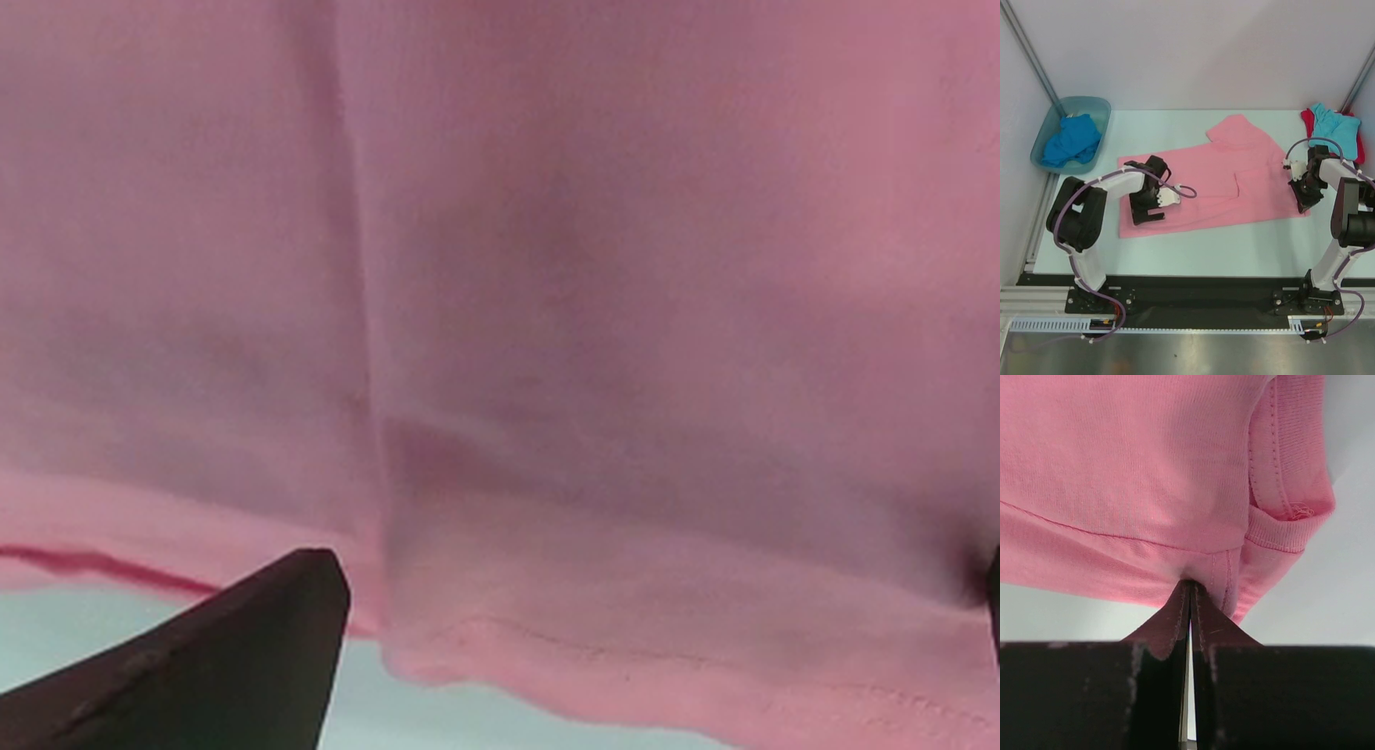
measured distance the point at column 156, row 486 to the point at column 906, row 351 (centimetres): 10.9
measured distance the point at column 601, row 412 to the cloth seen at column 750, row 171 (centimetres): 4.1
measured distance the point at column 875, row 194 to the point at column 999, row 630 (centimetres): 7.1
measured distance the point at column 834, row 211 to the point at column 55, row 431 (centimetres): 11.2
